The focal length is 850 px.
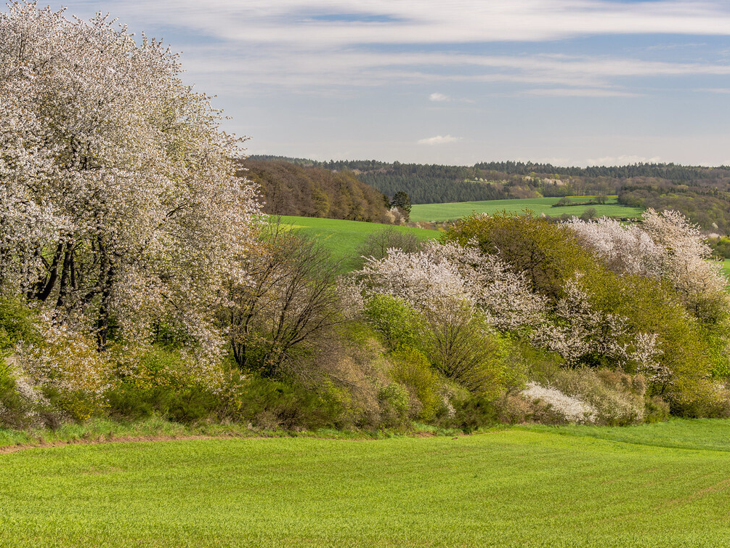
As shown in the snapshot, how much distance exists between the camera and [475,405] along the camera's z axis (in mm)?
39513

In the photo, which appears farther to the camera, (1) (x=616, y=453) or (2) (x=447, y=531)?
(1) (x=616, y=453)

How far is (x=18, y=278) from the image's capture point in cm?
2817

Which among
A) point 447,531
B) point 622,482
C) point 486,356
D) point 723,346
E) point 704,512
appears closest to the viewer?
point 447,531

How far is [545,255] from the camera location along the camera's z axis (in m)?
52.5

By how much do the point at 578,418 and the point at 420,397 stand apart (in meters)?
10.9

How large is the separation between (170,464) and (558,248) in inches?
1343

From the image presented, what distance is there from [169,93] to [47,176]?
7.50 meters

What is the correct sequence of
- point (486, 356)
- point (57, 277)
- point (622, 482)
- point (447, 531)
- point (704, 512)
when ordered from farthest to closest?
1. point (486, 356)
2. point (57, 277)
3. point (622, 482)
4. point (704, 512)
5. point (447, 531)

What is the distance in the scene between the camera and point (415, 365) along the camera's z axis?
38.3m

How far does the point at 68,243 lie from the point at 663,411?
34.4m

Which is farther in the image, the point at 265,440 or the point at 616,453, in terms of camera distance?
the point at 616,453

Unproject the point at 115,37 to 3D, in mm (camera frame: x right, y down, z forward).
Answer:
(-9441, -9040, 33584)

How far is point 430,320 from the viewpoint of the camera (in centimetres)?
4225

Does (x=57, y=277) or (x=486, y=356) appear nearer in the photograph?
(x=57, y=277)

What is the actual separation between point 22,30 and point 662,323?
37400 mm

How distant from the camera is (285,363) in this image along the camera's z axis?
1357 inches

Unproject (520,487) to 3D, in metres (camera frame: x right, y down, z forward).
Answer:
(4.51, 6.17, 24.23)

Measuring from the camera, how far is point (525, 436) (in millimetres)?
39253

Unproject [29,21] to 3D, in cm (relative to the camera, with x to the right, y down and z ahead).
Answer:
(-1196, -907, 3185)

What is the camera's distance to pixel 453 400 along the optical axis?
3887 cm

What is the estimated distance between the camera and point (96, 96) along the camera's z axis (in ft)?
96.9

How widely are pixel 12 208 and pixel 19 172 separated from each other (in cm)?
122
